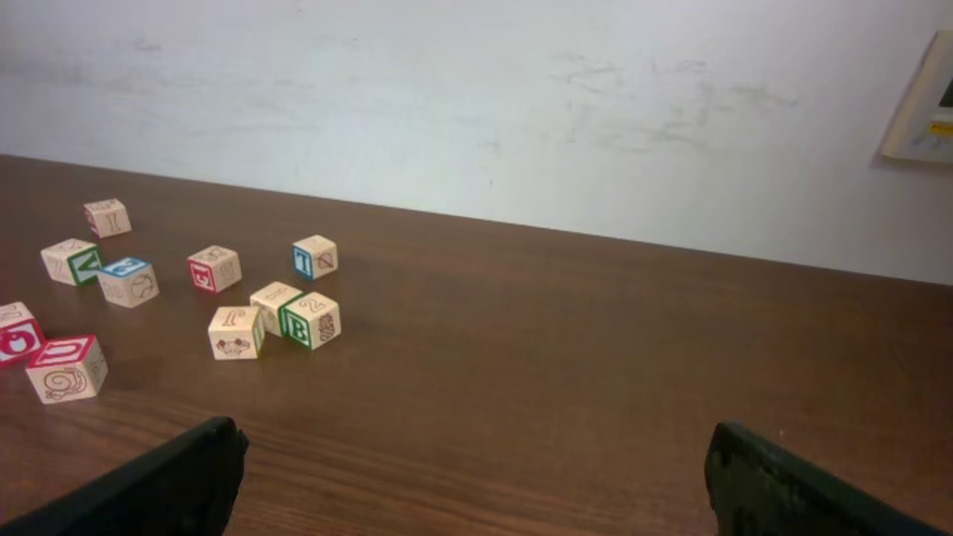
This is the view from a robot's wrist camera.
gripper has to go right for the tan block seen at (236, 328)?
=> No.
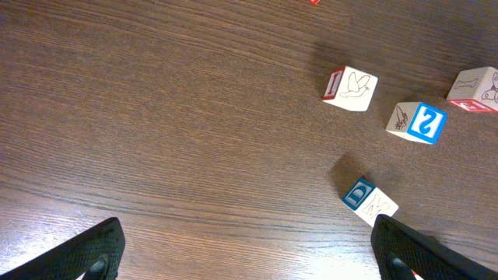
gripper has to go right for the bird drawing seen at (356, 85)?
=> Yes.
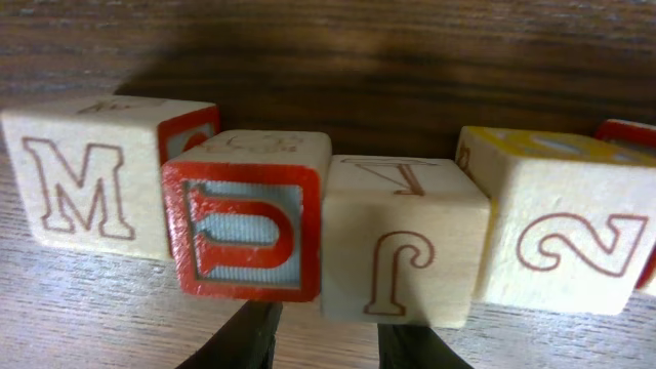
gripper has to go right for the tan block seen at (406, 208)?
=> Yes.
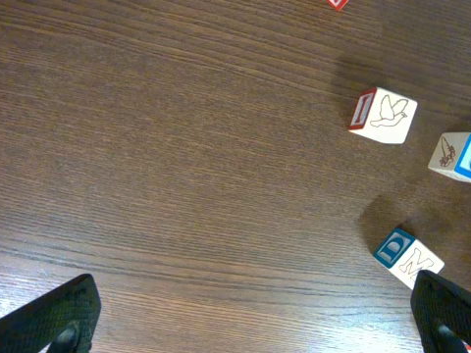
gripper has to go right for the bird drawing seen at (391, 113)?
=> Yes.
